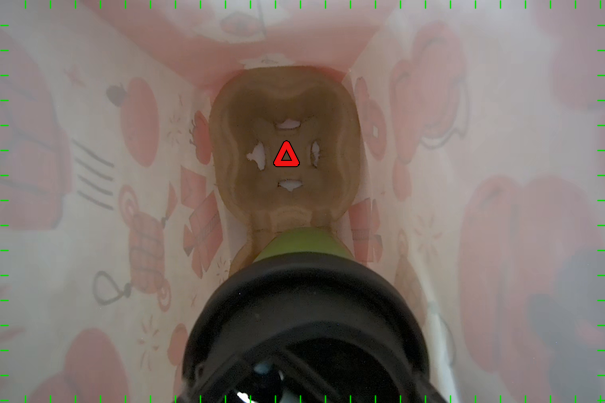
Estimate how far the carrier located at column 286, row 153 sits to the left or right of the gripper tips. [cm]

1.5 cm to the left

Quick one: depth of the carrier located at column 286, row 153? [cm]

Approx. 22.1 cm

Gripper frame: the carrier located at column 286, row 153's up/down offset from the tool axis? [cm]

3.9 cm up

